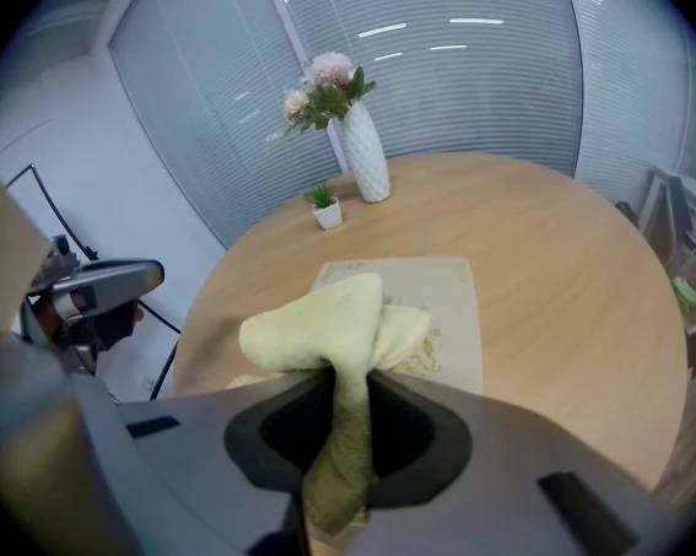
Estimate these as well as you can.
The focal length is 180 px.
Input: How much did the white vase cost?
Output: Can't tell from the photo
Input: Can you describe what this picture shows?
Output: A robot gripper holds a pale yellow cloth above a round wooden table that has a light mat, a white vase of flowers and a little potted plant on it.
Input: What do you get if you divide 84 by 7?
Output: Dividing 84 by 7 gives 12.
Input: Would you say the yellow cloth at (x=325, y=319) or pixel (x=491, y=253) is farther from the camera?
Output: pixel (x=491, y=253)
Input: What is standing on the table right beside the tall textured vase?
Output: A small potted plant
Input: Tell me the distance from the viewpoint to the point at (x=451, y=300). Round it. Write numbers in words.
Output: thirteen centimetres
